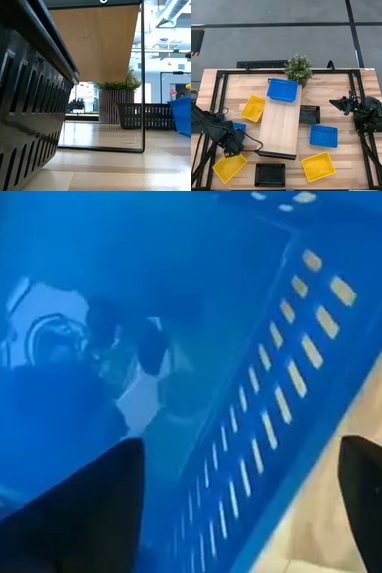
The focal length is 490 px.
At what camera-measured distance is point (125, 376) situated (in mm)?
153

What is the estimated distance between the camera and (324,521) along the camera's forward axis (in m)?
0.169

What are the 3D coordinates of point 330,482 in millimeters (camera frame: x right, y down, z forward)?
(46, 33, 162)

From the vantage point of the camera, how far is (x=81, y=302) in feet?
0.472

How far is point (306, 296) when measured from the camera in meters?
0.115

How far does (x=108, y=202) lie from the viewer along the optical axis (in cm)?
13.1

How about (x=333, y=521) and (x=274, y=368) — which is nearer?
(x=274, y=368)

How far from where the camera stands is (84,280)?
0.141 meters

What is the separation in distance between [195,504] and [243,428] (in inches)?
1.45

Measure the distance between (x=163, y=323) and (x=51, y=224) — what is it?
42mm

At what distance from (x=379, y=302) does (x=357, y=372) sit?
1.2 cm

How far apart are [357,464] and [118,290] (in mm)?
83

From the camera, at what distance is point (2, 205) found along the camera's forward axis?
0.134 m

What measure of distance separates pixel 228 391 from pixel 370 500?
6.7 centimetres

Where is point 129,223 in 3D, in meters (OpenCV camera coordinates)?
(-0.017, -0.044, 0.133)

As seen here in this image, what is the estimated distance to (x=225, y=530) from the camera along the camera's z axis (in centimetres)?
12.0

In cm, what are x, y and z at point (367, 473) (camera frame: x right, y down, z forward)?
(3.3, 1.7, 9.1)

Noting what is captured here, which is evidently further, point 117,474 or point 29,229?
point 29,229

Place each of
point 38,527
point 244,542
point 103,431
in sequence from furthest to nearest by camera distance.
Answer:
point 103,431 > point 244,542 > point 38,527

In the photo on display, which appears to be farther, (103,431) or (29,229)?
(103,431)

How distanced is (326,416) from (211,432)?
0.069 meters

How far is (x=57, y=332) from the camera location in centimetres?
14.9

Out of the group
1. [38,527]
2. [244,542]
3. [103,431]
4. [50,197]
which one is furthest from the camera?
[103,431]
